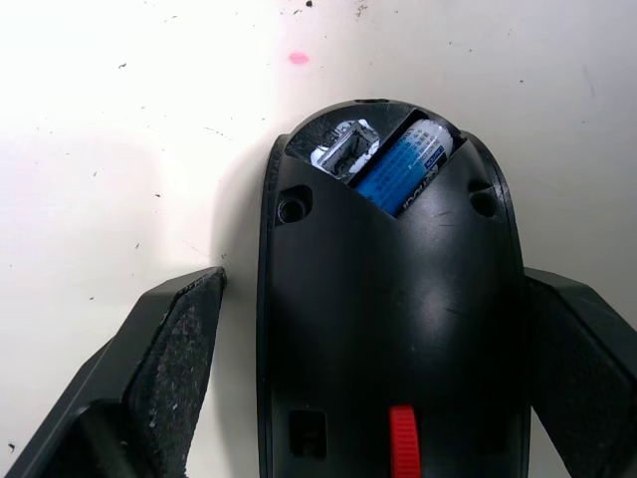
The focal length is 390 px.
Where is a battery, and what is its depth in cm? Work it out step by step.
Pixel: (421, 151)
Endpoints: (389, 148), (427, 183)
Size in pixels = √((427 - 389)² + (183 - 148)²) = 52 px
Physical size ≈ 1.2 cm
Depth = focal length × physical size / size in pixels = 390 × 1.2 / 52 = 9.0 cm
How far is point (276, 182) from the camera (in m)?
0.091
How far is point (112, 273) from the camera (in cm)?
10.9
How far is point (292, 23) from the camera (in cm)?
12.9
